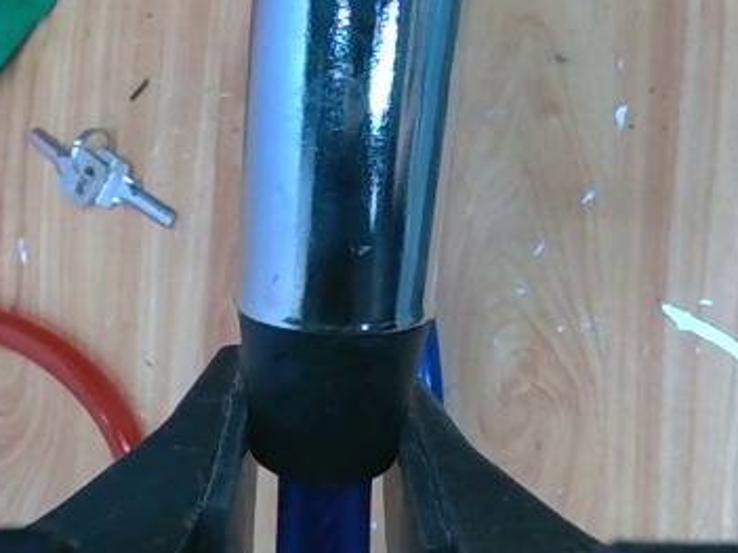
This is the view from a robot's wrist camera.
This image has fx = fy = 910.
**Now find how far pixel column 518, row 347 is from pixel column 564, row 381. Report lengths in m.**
0.017 meters

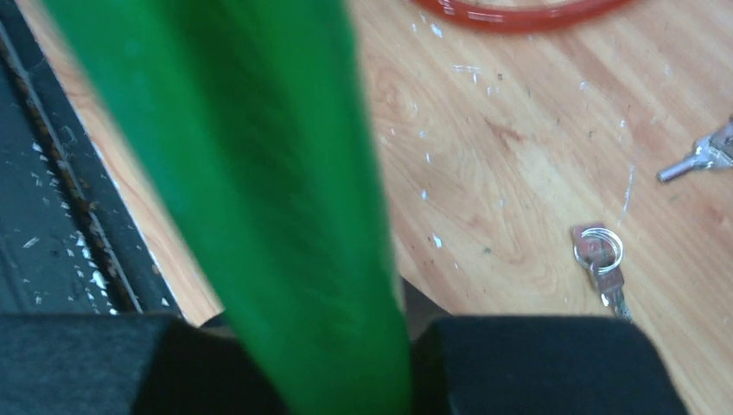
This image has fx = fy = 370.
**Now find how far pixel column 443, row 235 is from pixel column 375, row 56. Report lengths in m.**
0.113 meters

